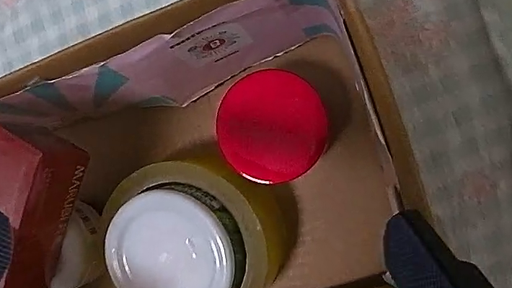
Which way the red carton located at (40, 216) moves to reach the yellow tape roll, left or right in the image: right.
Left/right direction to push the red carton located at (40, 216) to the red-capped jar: right.
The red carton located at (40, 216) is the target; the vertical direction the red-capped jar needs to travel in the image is down.
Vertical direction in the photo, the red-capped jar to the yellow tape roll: down.
